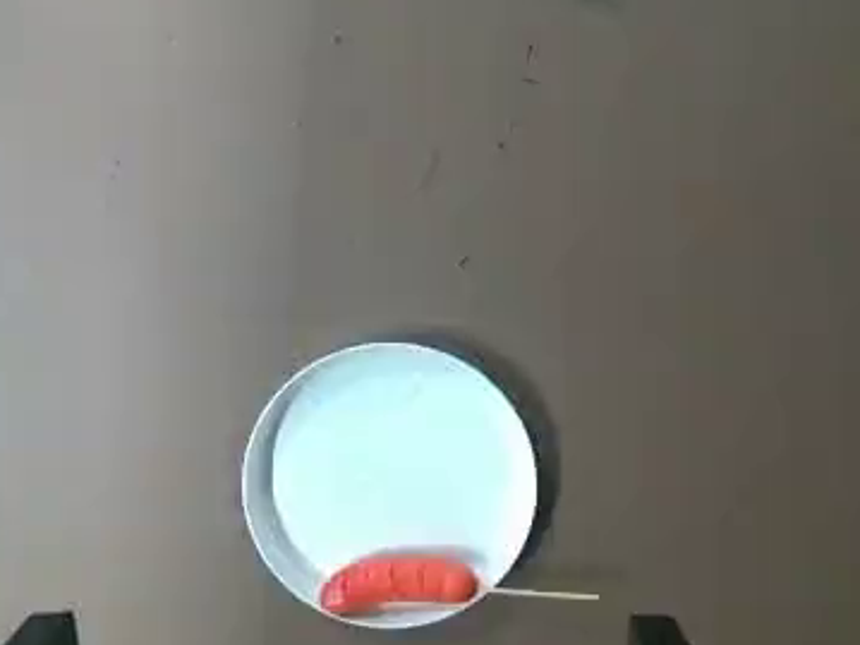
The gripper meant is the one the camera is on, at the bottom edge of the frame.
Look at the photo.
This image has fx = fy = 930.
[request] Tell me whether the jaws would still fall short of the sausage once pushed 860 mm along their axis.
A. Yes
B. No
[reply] B
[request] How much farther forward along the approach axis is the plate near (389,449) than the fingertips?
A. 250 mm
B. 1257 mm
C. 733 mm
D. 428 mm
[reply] D
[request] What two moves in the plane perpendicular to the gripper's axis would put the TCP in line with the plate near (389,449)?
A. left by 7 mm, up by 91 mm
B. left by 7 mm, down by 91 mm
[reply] B
